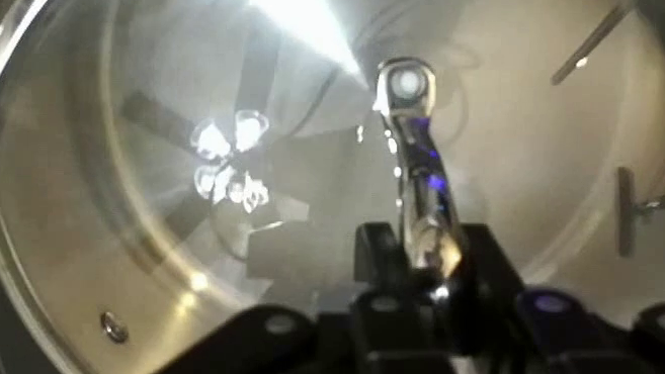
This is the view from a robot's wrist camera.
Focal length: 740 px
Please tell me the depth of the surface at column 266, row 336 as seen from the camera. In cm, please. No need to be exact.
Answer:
12 centimeters.
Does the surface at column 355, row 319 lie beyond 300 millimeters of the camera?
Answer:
No.
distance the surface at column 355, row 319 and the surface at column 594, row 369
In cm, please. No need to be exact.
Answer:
4 centimeters.
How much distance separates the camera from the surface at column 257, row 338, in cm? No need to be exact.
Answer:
12 centimeters.
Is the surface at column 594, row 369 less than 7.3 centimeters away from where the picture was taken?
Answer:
No.
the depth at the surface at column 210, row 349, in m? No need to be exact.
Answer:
0.11 meters.
